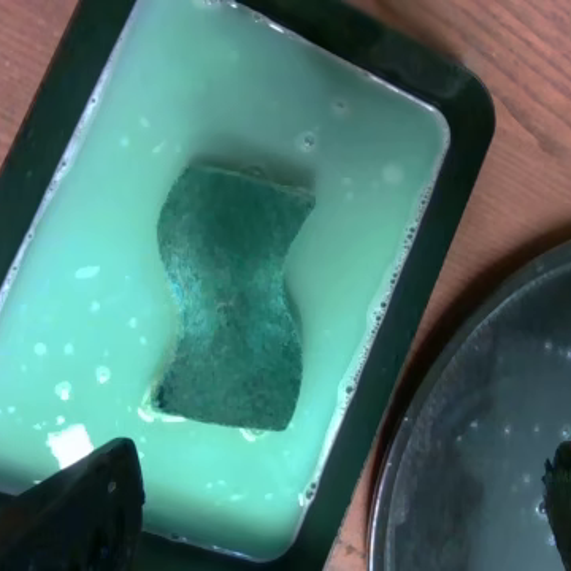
### How far forward along the approach axis does the dark green sponge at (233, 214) sit relative to the gripper's fingertips? Tell me briefly.
Around 149 millimeters to go.

### Which side would I find the dark green sponge on relative to my fingers, left or right? Tell me briefly.
The answer is left.

